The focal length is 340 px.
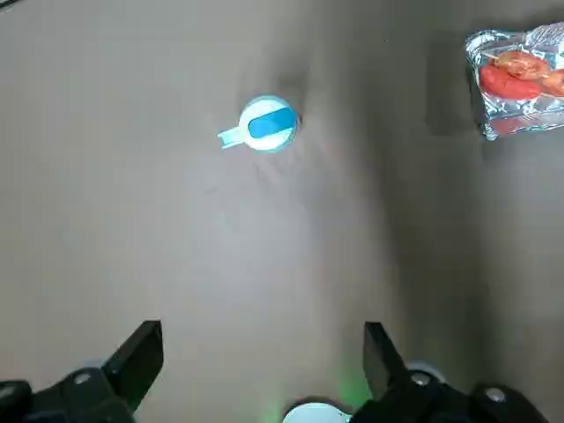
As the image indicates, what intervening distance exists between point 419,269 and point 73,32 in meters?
0.701

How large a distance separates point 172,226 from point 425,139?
1.515 ft

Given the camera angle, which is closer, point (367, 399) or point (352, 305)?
point (352, 305)

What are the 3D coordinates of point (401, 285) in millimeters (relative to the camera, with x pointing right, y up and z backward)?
(221, -130, -639)

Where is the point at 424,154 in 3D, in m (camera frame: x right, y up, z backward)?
(0.237, 0.104, -0.573)

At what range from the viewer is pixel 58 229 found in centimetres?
61.9

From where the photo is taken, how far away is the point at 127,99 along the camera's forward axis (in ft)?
1.820

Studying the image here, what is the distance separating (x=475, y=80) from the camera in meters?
0.539

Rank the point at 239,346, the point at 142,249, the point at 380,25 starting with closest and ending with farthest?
the point at 380,25 → the point at 142,249 → the point at 239,346

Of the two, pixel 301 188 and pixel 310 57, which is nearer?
pixel 310 57

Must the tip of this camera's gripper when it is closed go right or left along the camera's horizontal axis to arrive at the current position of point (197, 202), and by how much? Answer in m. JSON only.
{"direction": "left", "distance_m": 0.142}

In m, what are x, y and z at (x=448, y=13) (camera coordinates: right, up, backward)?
(0.250, 0.308, -0.515)

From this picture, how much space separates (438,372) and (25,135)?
0.887m

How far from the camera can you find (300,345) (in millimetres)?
678

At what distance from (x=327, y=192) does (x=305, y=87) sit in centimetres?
17.6

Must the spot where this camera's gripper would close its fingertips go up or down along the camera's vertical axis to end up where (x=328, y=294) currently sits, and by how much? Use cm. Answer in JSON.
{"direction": "down", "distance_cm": 9.8}

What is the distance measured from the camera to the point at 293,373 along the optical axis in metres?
0.696

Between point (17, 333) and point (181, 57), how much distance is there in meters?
0.631

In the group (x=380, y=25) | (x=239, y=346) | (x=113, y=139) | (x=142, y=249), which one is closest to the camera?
(x=380, y=25)

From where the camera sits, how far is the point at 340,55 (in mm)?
532

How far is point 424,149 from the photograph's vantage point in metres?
0.571

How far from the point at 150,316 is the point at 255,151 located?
384mm

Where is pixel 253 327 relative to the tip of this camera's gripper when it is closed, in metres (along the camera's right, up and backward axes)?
(-0.051, -0.167, -0.512)

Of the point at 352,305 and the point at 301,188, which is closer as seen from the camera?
the point at 301,188

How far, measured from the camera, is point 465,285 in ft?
2.084

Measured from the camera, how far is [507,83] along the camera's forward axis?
52.4cm

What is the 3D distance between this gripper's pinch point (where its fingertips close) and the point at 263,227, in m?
0.458
